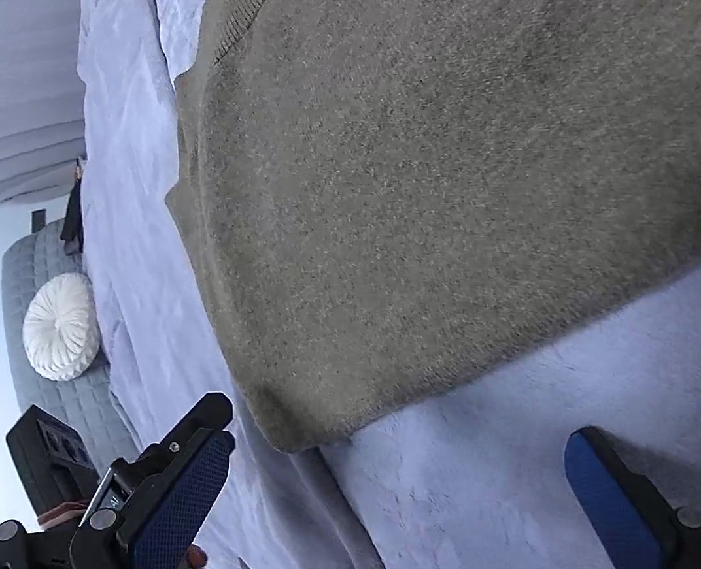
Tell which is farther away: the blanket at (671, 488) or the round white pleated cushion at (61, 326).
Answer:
The round white pleated cushion
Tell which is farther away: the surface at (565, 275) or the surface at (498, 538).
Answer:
The surface at (498, 538)
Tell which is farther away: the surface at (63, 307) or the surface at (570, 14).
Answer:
The surface at (63, 307)
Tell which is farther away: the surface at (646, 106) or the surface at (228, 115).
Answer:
The surface at (228, 115)
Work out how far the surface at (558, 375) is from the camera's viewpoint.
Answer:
8.9 centimeters
